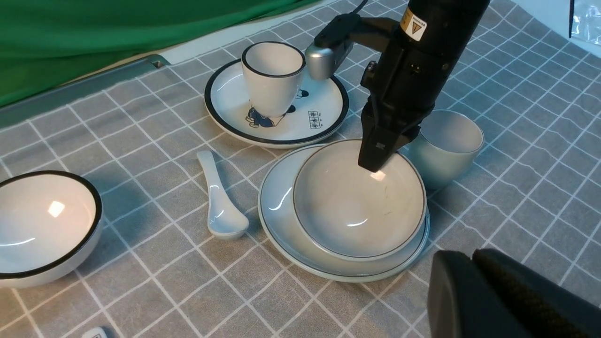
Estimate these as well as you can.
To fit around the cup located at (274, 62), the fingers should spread 2.7 inches.
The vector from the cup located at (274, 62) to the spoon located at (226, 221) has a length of 8.4 inches.
